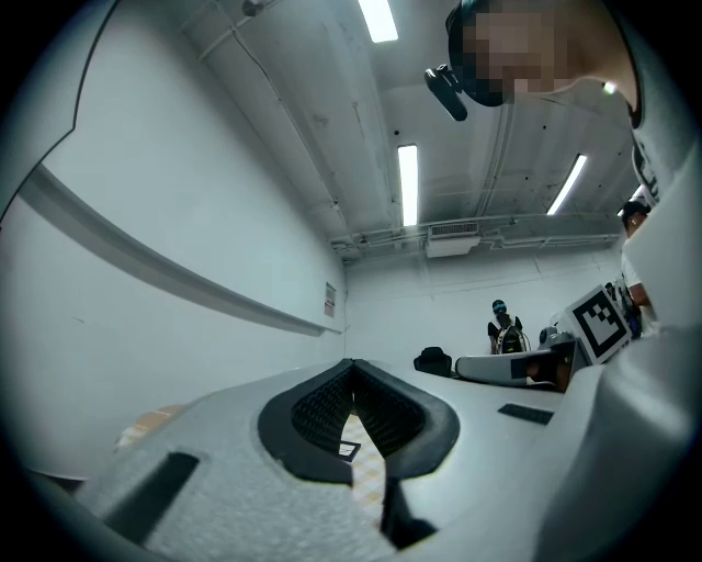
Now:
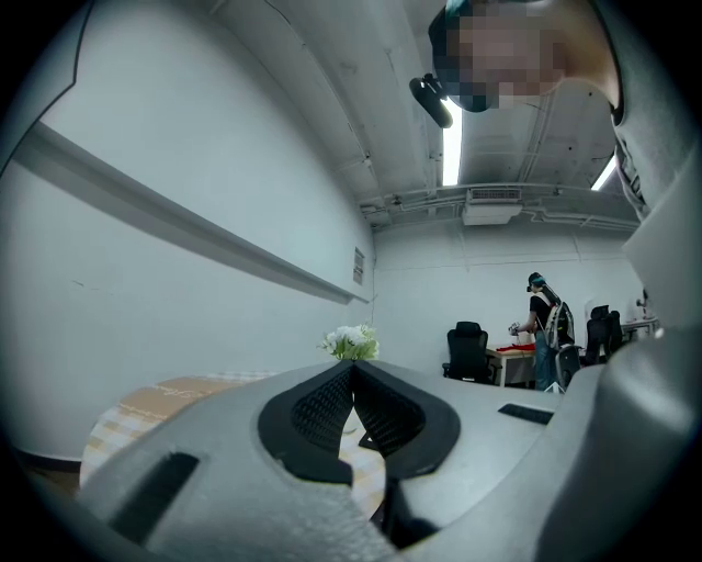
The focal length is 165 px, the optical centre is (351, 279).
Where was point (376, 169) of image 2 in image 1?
[345, 212]
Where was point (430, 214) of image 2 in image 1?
[396, 248]
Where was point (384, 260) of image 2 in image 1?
[355, 293]
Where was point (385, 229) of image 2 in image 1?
[355, 264]
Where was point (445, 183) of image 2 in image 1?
[406, 224]
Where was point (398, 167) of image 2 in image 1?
[365, 208]
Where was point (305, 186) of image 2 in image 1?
[278, 231]
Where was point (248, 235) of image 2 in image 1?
[226, 282]
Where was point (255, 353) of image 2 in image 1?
[232, 386]
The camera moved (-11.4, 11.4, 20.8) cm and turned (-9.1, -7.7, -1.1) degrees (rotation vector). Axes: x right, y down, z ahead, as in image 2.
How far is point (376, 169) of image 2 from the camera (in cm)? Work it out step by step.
In image 1: (345, 212)
Lens distortion: too large to triangulate
Depth ≈ 225.9 cm
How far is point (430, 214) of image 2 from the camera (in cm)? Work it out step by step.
In image 1: (396, 248)
Lens distortion: too large to triangulate
Depth ≈ 295.6 cm
